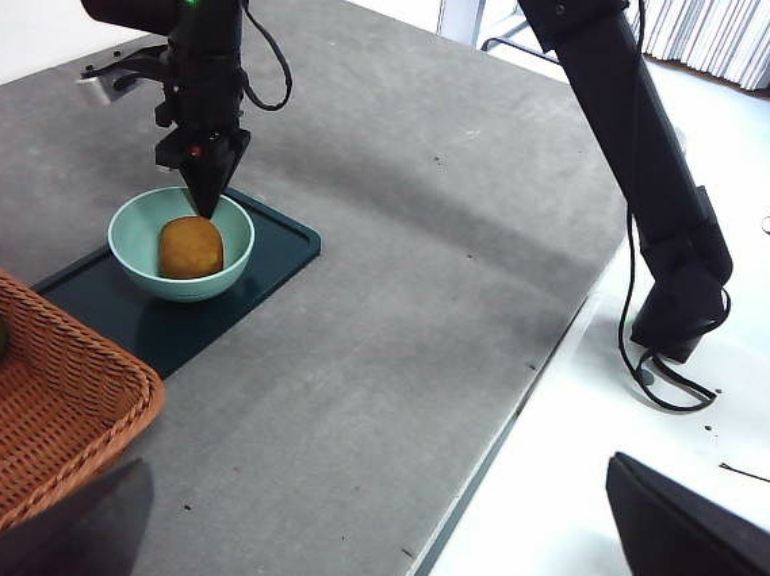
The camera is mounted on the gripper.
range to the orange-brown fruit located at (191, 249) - 53.6cm
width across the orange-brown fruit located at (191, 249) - 5.4cm
